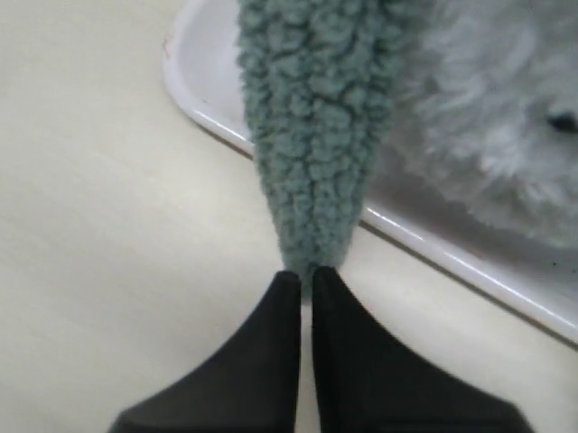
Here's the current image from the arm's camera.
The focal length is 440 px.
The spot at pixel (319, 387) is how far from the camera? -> 10.8 cm
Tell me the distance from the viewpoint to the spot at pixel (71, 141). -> 18.1 cm
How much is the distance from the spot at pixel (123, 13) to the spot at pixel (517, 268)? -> 18.5 cm
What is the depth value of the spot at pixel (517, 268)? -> 14.8 cm
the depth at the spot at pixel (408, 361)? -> 7.1 cm
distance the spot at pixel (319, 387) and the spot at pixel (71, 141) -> 13.7 cm
